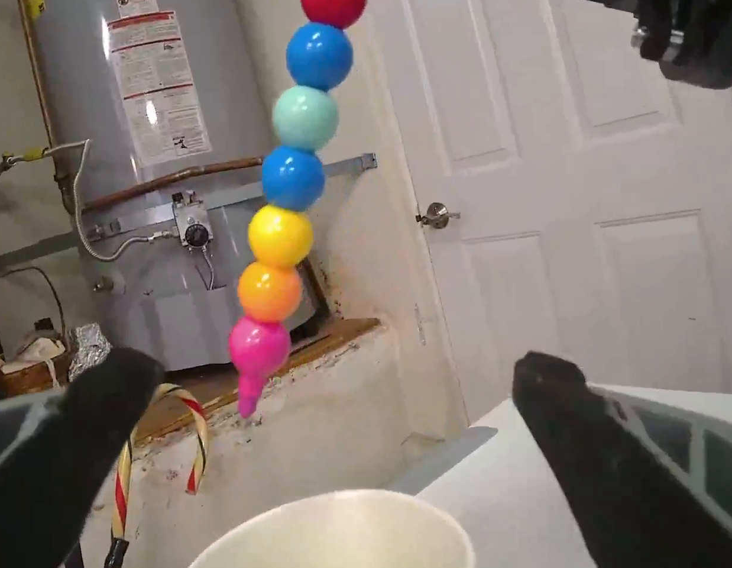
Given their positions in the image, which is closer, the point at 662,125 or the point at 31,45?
the point at 662,125

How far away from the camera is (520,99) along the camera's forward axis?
4.251 feet

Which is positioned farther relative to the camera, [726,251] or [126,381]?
[726,251]

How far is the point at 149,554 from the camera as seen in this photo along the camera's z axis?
1.151 meters

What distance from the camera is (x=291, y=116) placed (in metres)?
0.139

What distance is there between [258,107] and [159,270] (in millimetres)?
568

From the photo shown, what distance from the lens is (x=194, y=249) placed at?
1.364m

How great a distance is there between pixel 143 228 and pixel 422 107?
780 mm

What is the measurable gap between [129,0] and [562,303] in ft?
4.308

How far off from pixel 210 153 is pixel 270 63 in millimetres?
451

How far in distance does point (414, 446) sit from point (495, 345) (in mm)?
437

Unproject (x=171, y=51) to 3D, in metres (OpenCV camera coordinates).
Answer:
(-0.496, -0.591, 1.388)

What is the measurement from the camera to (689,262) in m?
1.154

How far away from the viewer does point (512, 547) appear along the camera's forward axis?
1.146ft

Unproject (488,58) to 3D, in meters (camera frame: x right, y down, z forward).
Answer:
(0.295, -0.525, 1.313)

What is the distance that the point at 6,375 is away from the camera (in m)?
1.238

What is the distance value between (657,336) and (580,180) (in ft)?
1.229

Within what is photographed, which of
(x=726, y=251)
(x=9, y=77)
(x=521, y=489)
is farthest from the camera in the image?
(x=9, y=77)

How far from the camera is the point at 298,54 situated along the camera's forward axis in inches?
5.28

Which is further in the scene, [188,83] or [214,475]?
[188,83]

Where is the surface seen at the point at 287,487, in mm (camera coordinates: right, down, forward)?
(-188, 503, 1418)

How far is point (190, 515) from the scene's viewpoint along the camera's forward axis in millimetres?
1224

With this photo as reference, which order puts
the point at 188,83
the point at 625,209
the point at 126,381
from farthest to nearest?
1. the point at 188,83
2. the point at 625,209
3. the point at 126,381
